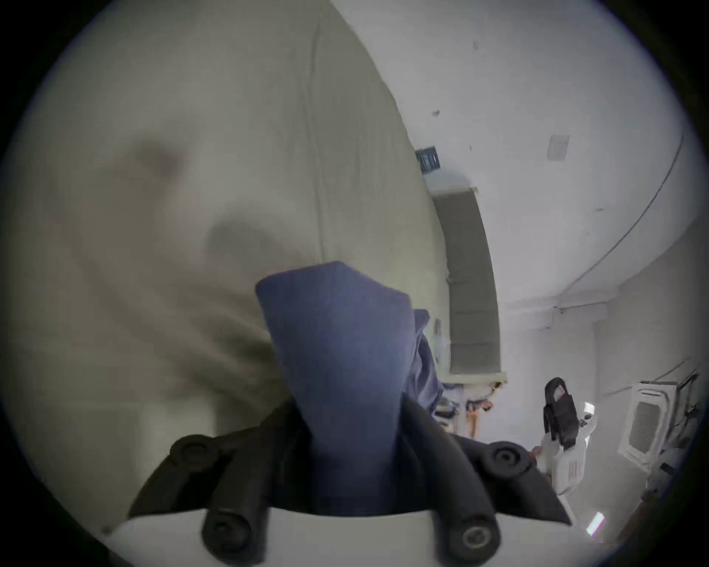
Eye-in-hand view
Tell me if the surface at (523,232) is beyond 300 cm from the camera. no
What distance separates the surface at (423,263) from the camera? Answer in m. 0.591 m
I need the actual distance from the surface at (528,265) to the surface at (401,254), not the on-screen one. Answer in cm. 286.1 cm
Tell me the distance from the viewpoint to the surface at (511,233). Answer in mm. 1635 mm
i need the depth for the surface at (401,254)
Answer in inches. 15.2 in
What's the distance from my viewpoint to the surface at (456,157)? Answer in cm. 103.5 cm
